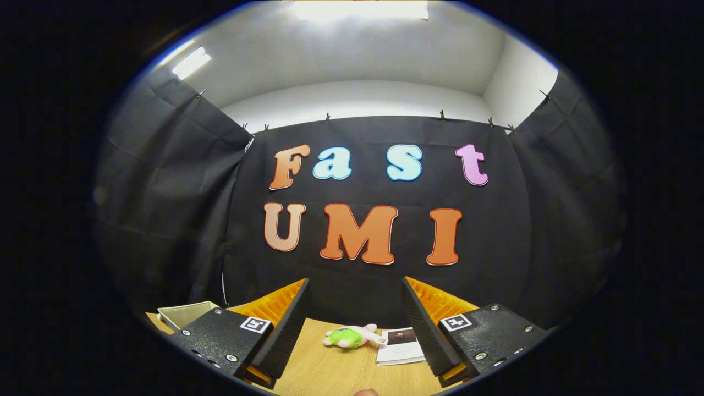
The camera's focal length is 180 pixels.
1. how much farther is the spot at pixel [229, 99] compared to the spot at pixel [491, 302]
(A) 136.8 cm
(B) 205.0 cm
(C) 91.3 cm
A
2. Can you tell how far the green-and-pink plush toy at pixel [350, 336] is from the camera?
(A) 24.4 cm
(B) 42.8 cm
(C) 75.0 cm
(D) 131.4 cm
B
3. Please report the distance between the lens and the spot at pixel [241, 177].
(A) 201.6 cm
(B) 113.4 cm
B
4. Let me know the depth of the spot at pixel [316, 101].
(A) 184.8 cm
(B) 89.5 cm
A
